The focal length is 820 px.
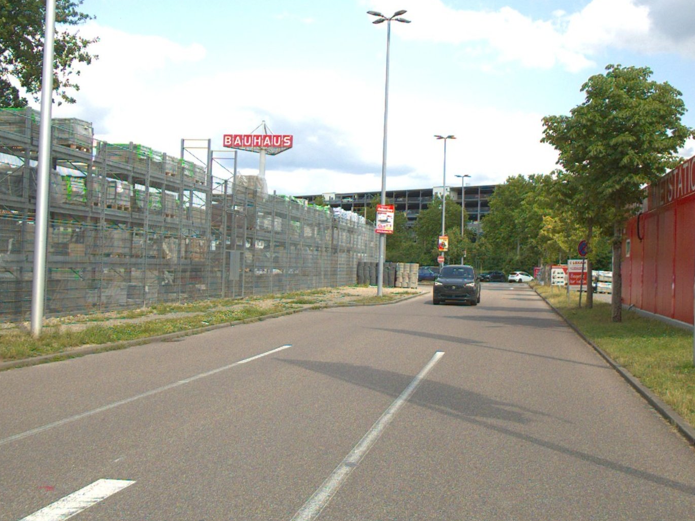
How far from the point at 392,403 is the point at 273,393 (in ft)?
5.11

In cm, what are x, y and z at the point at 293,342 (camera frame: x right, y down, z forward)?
(-108, 155, 1639)

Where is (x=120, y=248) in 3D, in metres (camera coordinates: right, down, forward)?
(-5.98, -0.30, 21.59)

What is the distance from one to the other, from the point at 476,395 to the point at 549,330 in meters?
11.4

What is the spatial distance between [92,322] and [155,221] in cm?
567

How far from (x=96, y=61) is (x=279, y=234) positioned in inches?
477

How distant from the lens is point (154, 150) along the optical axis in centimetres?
2477

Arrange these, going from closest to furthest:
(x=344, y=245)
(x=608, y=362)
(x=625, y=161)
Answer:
(x=608, y=362) < (x=625, y=161) < (x=344, y=245)

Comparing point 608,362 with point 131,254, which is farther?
point 131,254

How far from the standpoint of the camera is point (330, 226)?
46.6 meters

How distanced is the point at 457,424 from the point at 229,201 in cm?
2253

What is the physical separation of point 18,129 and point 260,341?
7.46 m

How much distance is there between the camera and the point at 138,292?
24608 millimetres

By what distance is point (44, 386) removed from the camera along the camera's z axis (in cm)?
1007

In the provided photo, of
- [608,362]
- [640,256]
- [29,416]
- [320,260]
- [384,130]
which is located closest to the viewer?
[29,416]

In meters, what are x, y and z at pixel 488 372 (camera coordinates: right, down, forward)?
(2.08, 1.58, 12.19)

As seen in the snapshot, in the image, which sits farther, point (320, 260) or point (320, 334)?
point (320, 260)

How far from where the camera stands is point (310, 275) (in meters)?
42.3

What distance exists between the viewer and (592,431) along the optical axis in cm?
797

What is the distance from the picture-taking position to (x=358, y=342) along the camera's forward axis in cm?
1630

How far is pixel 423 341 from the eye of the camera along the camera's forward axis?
17.0 meters

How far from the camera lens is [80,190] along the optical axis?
816 inches

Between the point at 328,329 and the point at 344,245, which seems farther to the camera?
the point at 344,245
